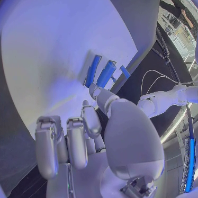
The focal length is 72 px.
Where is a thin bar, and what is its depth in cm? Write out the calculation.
Location: (92, 70)
Edges: (86, 87), (97, 55)
Size in the image = sqrt((97 - 86)^2 + (87 - 55)^2) = 34 px
Physical size ≈ 5.2 cm
Depth = focal length * physical size / size in the image = 72 * 5.2 / 34 = 11.0 cm
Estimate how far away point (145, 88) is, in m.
0.65
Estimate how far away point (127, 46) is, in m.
0.17
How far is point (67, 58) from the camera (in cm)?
7.6
